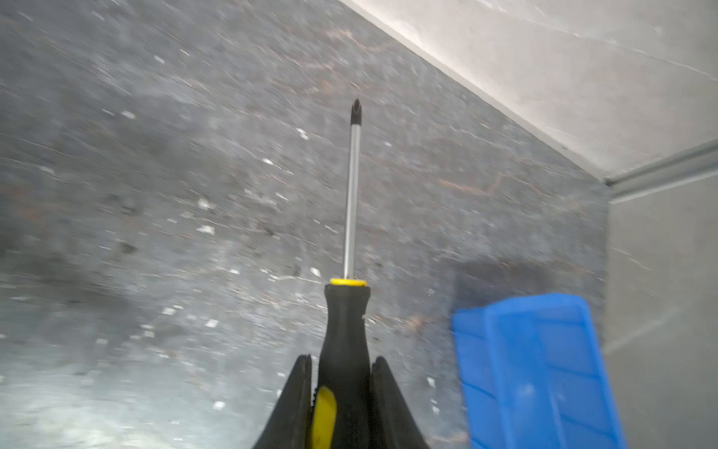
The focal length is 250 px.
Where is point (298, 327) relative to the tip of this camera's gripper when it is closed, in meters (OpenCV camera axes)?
(-0.045, 0.043, 0.145)

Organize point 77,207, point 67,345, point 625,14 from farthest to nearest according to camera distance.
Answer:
1. point 625,14
2. point 77,207
3. point 67,345

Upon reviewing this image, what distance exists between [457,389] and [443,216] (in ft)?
0.59

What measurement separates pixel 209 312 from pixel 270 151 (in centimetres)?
16.0

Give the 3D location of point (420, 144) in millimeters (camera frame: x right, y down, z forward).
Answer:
(97, -97, 332)

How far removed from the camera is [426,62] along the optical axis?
37.4cm

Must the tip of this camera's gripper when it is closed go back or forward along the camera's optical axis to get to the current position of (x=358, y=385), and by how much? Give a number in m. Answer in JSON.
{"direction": "back", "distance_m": 0.019}

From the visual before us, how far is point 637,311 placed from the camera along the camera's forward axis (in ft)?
1.22

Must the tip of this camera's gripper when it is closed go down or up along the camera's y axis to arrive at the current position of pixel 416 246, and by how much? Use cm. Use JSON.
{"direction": "up", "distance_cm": 2.5}

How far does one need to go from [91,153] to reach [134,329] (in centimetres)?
15.4

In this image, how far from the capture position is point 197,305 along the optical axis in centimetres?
22.2

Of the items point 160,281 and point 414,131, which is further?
point 414,131

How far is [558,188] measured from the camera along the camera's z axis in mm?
385

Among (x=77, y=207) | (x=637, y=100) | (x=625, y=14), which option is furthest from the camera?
(x=637, y=100)

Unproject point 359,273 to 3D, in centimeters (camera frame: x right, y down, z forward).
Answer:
(1.4, 5.1, 26.8)

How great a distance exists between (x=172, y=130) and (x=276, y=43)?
16.0 cm

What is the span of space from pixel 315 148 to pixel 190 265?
0.550ft

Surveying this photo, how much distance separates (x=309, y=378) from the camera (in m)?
0.08

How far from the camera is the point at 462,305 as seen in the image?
11.46 inches

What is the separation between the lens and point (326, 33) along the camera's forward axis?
0.34 metres

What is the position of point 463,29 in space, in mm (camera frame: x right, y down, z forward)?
(161, -248, 345)

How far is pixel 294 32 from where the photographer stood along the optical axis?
32.1 centimetres

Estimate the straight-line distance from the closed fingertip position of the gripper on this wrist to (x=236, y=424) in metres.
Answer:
0.18

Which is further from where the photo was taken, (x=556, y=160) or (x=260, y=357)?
(x=556, y=160)

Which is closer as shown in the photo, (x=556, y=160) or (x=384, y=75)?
(x=384, y=75)

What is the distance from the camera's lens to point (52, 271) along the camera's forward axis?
0.662ft

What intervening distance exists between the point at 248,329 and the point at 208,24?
0.32 m
